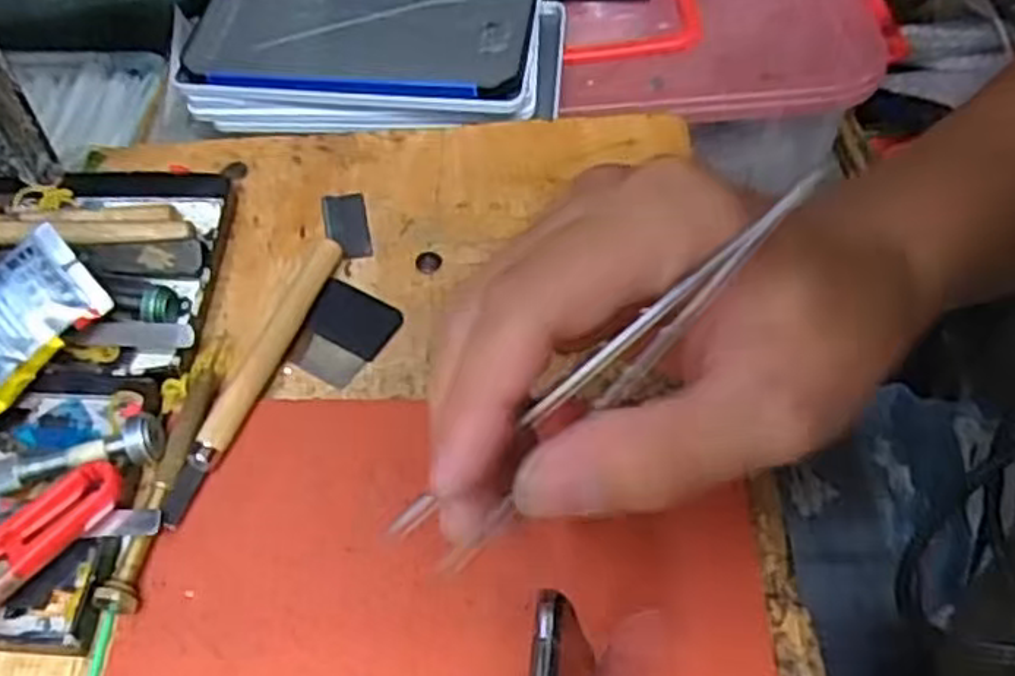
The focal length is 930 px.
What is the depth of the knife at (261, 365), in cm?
34.8
